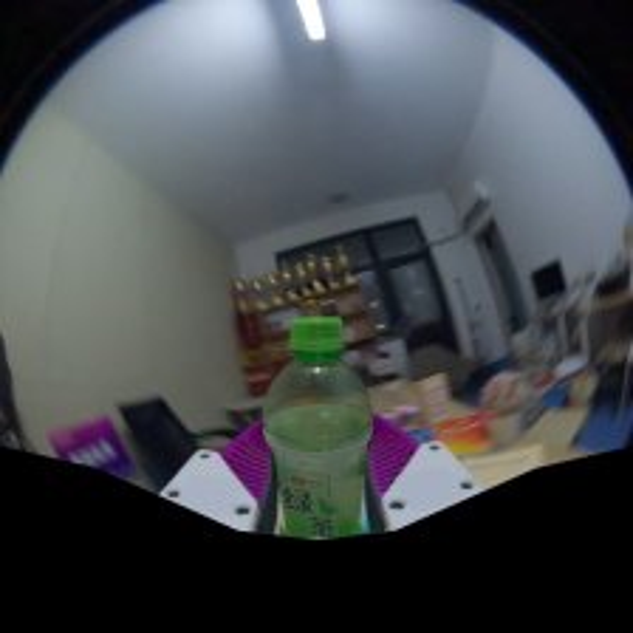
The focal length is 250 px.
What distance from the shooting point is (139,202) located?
5.346 ft

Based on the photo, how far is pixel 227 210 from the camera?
2773 mm

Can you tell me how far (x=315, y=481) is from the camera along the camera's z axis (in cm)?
9.3

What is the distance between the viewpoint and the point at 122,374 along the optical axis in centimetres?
120.5

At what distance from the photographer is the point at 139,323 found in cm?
150.0

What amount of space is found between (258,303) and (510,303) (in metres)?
3.778

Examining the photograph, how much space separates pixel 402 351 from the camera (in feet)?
10.586

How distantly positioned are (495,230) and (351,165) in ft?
7.239

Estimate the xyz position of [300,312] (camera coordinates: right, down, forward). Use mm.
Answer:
(-229, -38, 3296)

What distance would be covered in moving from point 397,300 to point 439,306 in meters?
0.665

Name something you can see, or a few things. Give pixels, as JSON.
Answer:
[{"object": "clear plastic bottle", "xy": [317, 439]}, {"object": "ceiling light strip", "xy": [312, 21]}, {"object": "cluttered table", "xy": [481, 419]}]

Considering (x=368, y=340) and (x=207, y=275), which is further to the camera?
(x=368, y=340)

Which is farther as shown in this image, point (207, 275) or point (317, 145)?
point (207, 275)

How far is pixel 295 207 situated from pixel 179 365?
2.474m

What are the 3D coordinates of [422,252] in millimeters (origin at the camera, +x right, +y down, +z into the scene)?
(1587, -946, 3442)

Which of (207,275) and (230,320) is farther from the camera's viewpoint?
(230,320)

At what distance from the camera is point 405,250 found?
3.473 meters

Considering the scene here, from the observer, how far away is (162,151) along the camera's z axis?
150.4 cm
